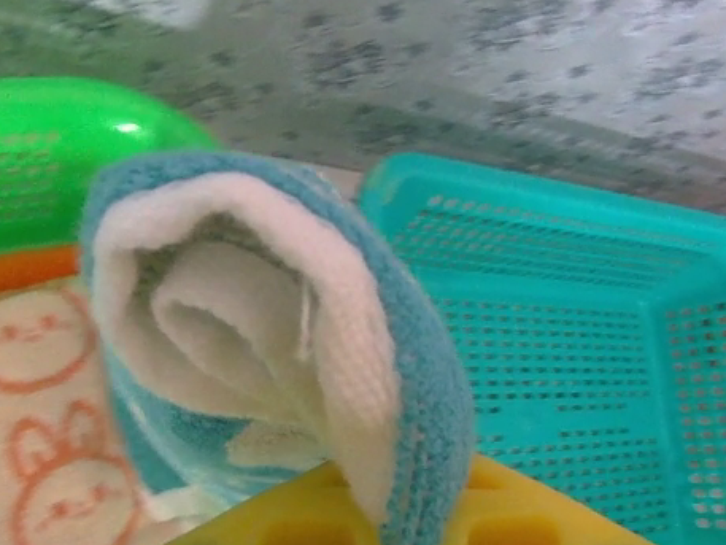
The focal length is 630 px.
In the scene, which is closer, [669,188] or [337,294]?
[337,294]

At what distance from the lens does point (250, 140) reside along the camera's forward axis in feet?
1.280

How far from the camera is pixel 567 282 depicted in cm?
46.0

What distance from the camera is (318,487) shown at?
0.264ft

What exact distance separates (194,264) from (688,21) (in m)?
0.299

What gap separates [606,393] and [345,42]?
0.329 m

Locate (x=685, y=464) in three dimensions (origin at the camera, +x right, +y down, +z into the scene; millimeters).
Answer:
(250, 149, 471)

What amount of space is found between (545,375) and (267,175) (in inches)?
16.20

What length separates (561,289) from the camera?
465 mm

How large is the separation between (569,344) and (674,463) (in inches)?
5.15

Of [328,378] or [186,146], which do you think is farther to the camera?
[186,146]

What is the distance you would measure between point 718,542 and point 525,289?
23.2 centimetres

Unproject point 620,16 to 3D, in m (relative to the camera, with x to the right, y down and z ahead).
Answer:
(0.121, -0.120, 0.282)

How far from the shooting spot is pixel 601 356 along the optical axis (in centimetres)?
47.4

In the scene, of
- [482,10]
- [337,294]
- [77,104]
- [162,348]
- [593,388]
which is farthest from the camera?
[593,388]

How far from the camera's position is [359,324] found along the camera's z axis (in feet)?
0.211

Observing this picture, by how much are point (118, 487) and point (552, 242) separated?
0.924 feet

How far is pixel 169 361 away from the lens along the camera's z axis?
8.8cm

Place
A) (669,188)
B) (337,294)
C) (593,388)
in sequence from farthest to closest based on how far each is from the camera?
(669,188), (593,388), (337,294)

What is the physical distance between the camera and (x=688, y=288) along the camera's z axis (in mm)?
479

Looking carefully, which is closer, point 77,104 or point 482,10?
point 77,104

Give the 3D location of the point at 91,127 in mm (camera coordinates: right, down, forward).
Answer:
(-111, -59, 260)

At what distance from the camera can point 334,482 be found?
82mm
